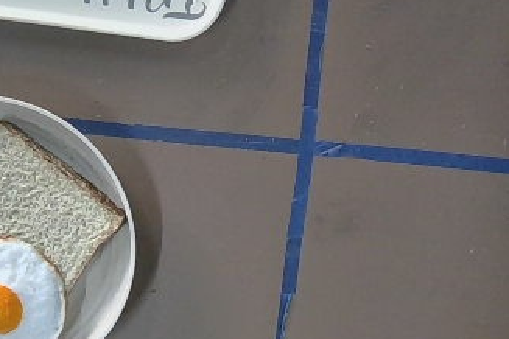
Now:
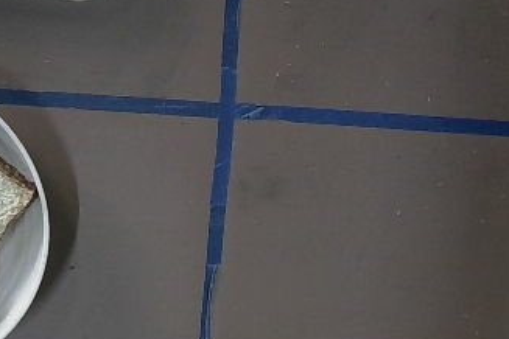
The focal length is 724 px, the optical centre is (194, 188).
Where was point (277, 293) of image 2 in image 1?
[350, 324]
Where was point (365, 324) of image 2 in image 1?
out of view
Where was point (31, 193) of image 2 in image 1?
[121, 219]
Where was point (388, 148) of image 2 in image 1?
[463, 188]
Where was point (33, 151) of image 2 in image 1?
[123, 180]
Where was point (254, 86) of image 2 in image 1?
[334, 124]
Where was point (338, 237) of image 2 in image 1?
[411, 272]
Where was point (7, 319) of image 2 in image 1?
[91, 337]
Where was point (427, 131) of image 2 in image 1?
[502, 173]
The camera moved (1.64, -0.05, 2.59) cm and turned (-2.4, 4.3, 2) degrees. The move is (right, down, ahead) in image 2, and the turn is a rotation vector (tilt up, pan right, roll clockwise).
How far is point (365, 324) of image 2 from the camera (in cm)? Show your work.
Match in image 1: out of view, so can't triangulate
Estimated depth ≈ 48.7 cm
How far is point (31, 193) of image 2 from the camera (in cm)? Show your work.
Match in image 1: (121, 219)
Lens distortion: small
With the camera's turn undone = (121, 219) rotated by (2.4, -4.3, -2) degrees = (66, 192)
Disparity in x = 66 - 31 = 35 px
Pixels from centre = 66 - 194 = -128 px
Depth = (focal length × move right - pixels from centre × move ahead) / disparity = (724 × 1.64 - (-128) × 2.59) / 35 = (1187.36 - (-331.52)) / 35 = 1518.88 / 35 = 43.4 cm
